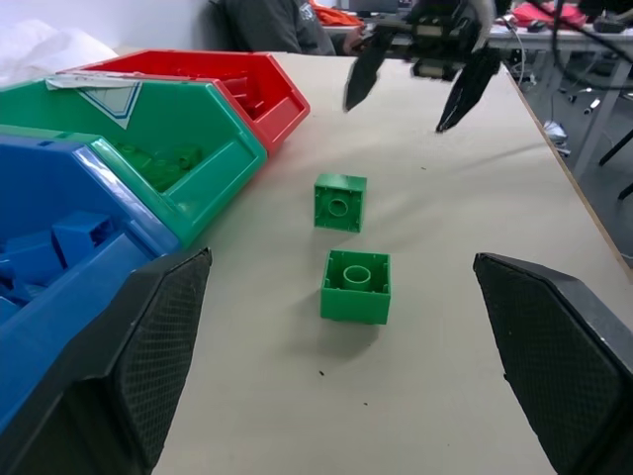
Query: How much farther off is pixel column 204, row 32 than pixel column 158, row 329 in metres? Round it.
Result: Approximately 0.94 metres.
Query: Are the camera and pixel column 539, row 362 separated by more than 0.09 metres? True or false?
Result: False.
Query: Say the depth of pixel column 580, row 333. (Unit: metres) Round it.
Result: Approximately 0.06 metres.
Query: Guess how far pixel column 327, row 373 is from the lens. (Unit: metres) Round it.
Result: Approximately 0.16 metres.
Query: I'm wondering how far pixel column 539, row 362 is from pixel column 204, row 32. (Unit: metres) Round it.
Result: Approximately 1.14 metres.
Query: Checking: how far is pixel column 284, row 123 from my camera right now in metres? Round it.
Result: Approximately 0.32 metres.
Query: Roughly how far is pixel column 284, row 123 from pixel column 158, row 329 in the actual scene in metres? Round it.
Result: Approximately 0.28 metres.
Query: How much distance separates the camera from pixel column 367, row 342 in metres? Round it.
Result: Approximately 0.18 metres.
